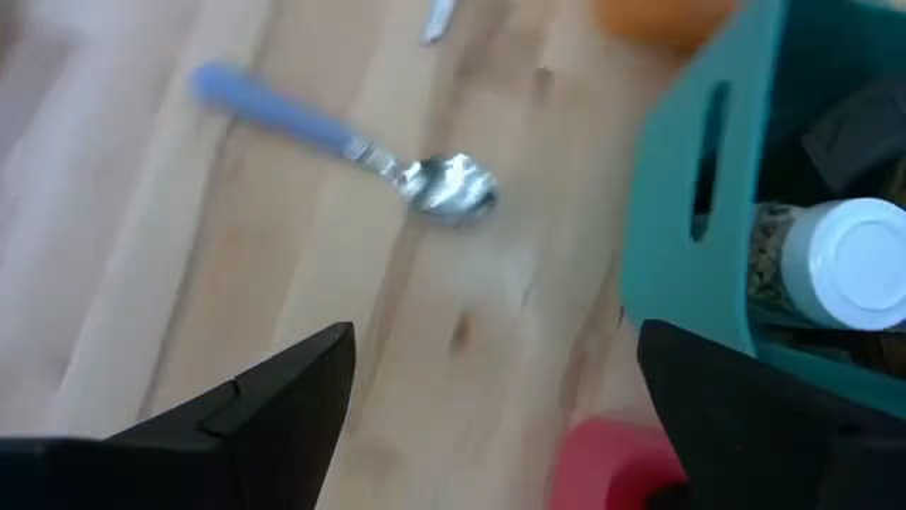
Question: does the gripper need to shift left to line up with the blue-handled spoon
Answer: yes

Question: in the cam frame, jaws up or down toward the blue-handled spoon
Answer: Head up to aim at the blue-handled spoon.

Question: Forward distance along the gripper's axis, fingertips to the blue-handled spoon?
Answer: Estimated 14.4 centimeters.

